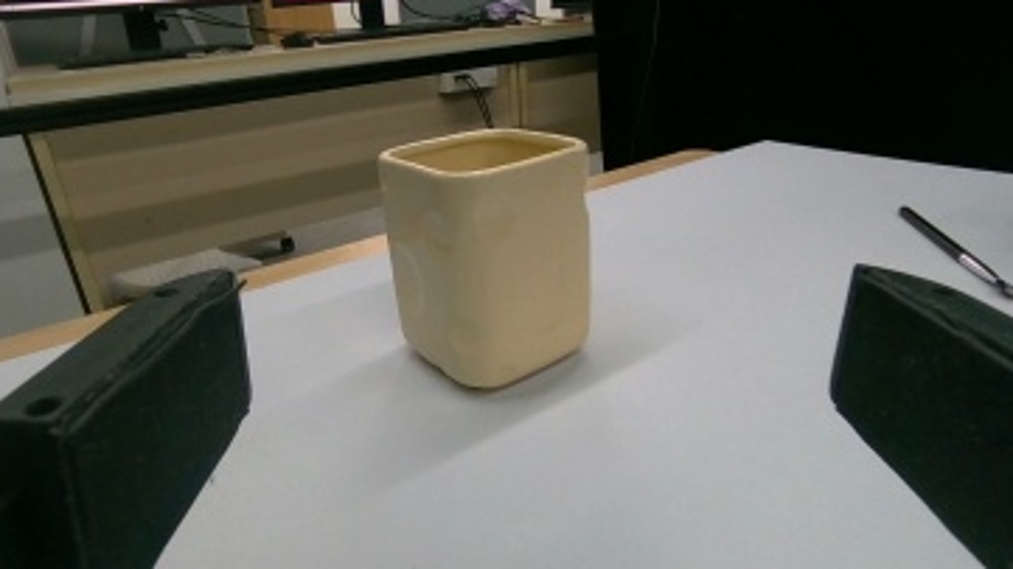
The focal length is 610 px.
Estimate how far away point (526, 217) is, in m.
0.263
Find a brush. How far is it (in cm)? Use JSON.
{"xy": [958, 253], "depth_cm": 38.0}
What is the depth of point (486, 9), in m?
1.820
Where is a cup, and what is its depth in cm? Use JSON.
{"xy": [486, 253], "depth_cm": 25.7}
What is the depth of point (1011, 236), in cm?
40.9
